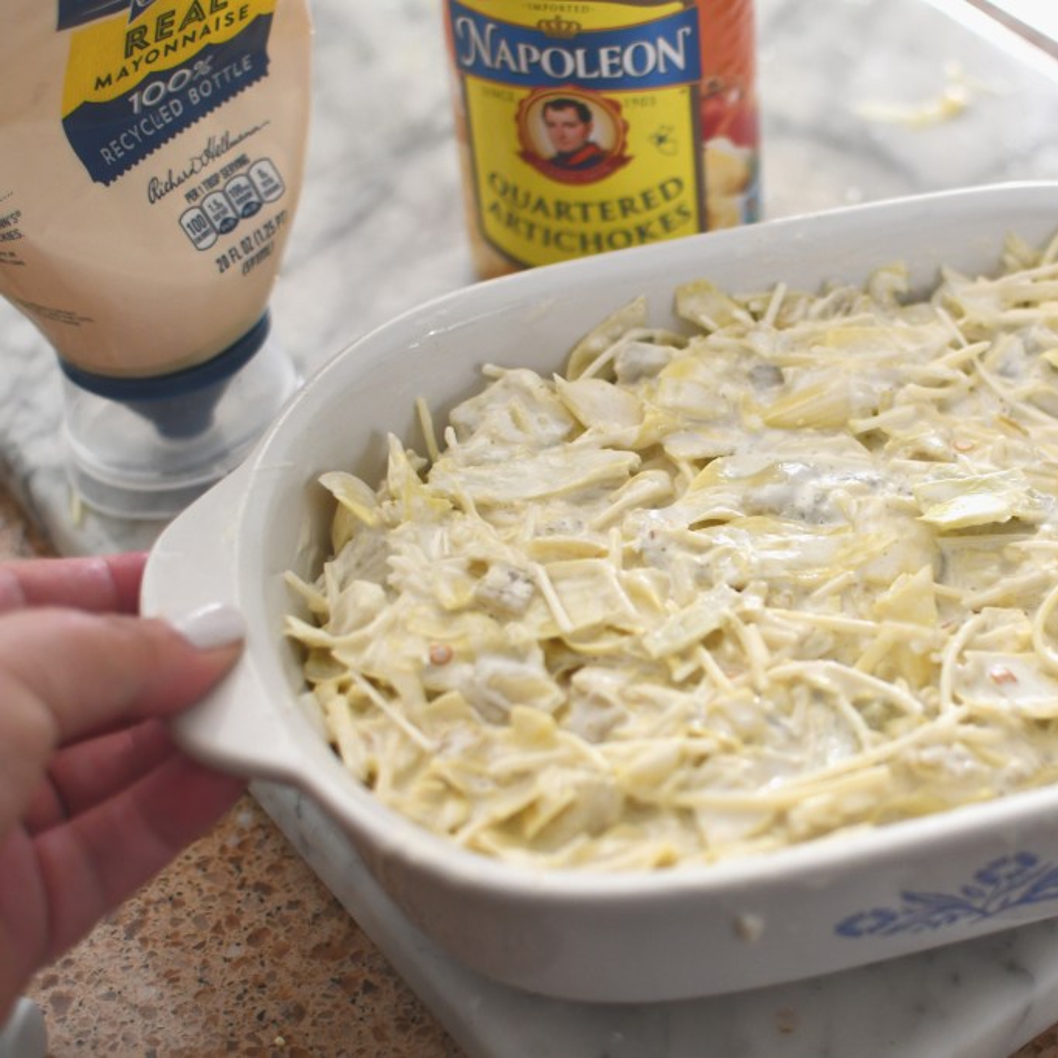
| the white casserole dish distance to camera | 55.9cm. |
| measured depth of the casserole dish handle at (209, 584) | 61.0cm. |
